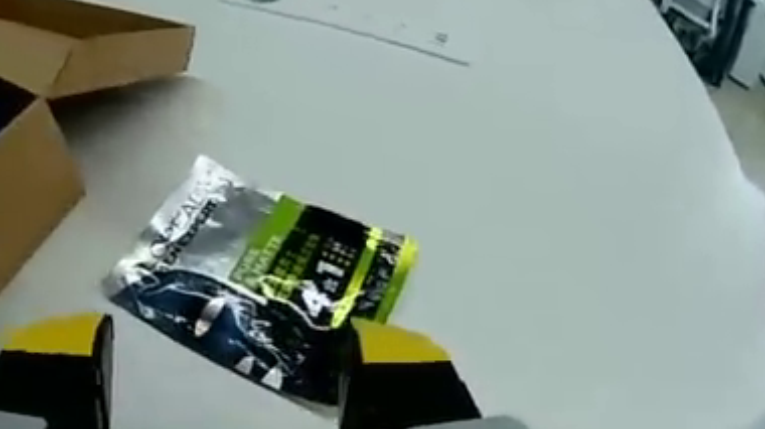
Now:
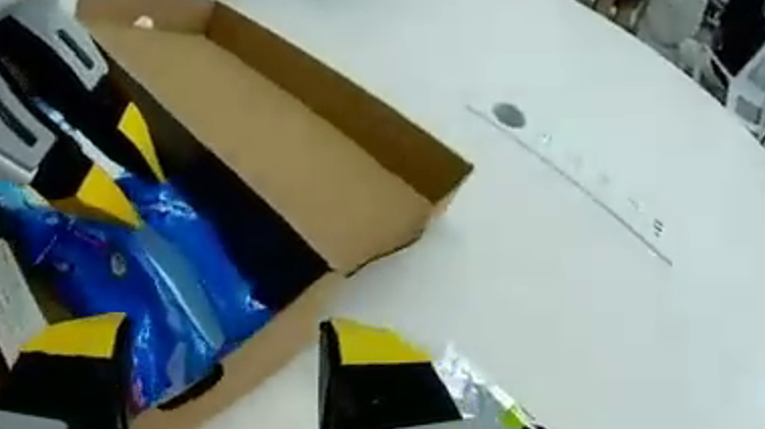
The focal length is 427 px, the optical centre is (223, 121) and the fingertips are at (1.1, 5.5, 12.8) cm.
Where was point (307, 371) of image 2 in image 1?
[85, 212]
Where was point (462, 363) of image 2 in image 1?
[218, 172]
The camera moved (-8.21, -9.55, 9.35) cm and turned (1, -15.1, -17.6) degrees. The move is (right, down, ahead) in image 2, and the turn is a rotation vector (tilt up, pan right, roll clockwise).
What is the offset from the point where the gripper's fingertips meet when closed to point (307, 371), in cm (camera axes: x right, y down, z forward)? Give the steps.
In image 1: (85, 212)
Lens distortion: too large to triangulate
Depth by eye ≈ 20.9 cm
Right of the camera ≈ 4.7 cm
Down from the camera ≈ 14.2 cm
From the fingertips = (right, down, depth) - fingertips = (4.7, 14.2, 20.9) - (1.1, 5.5, 12.8) = (3.6, 8.7, 8.1) cm
If I closed now, would that point be between the fingertips? no
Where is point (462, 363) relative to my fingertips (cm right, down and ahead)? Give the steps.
In image 1: (218, 172)
Lens distortion: too large to triangulate
Depth by eye ≈ 19.9 cm
Right of the camera ≈ 14.5 cm
Down from the camera ≈ 14.7 cm
From the fingertips = (right, down, depth) - fingertips = (14.5, 14.7, 19.9) - (1.1, 5.5, 12.8) = (13.4, 9.2, 7.1) cm
If I closed now, would that point be between the fingertips? no
